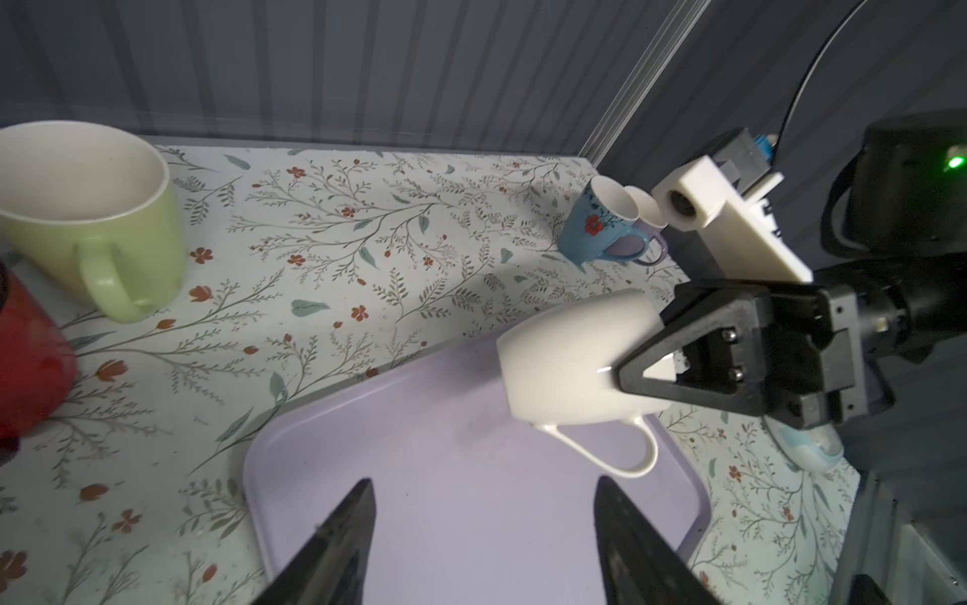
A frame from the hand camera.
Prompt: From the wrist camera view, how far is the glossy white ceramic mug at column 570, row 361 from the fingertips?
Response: About 128mm

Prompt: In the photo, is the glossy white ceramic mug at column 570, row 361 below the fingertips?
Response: No

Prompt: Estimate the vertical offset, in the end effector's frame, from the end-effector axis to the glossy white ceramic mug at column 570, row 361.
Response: Down by 36mm

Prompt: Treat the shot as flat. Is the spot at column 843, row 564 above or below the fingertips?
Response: Below

